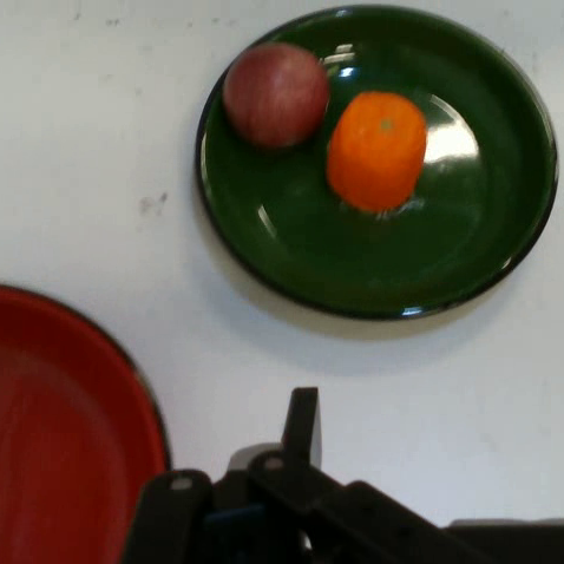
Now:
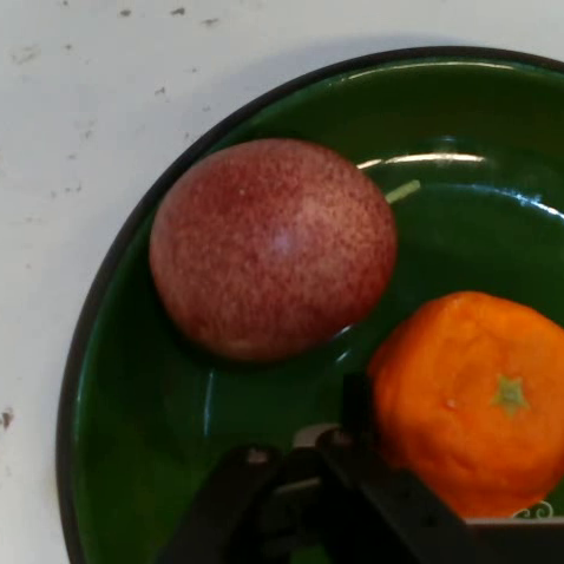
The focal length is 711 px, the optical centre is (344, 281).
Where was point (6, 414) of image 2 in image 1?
[164, 195]
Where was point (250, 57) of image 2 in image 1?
[251, 39]
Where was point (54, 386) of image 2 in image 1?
[183, 184]
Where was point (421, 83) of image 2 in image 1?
[332, 30]
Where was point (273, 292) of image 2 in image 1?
[277, 98]
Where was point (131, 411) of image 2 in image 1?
[221, 178]
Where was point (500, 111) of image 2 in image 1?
[373, 39]
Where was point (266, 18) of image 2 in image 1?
[255, 21]
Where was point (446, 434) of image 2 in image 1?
[355, 138]
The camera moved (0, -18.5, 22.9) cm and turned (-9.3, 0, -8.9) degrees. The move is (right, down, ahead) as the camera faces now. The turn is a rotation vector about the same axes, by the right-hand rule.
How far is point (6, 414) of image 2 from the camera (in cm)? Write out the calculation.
In image 1: (164, 195)
Lens distortion: small
Without the rotation = (164, 195) rotated by (9.3, 0, 8.9) degrees = (183, 47)
Parallax in y = 47 - 414 = -367 px
Pixels from centre = 47 - 281 = -234 px
Depth = (focal length * move down - pixels from centre * move ahead) / parallax = (711 * (-18.5) - (-234) * 22.9) / (-367) = (-13153.5 - (-5358.6)) / (-367) = -7794.9 / (-367) = 21.2 cm
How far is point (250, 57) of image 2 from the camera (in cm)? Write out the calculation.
In image 1: (251, 39)
Lens distortion: small
Without the rotation = (251, 39) rotated by (9.3, 0, 8.9) degrees = (295, -111)
Parallax in y = -111 - 57 = -168 px
Pixels from centre = -111 - 281 = -392 px
Depth = (focal length * move down - pixels from centre * move ahead) / parallax = (711 * (-18.5) - (-392) * 22.9) / (-168) = (-13153.5 - (-8976.8)) / (-168) = -4176.7 / (-168) = 24.9 cm
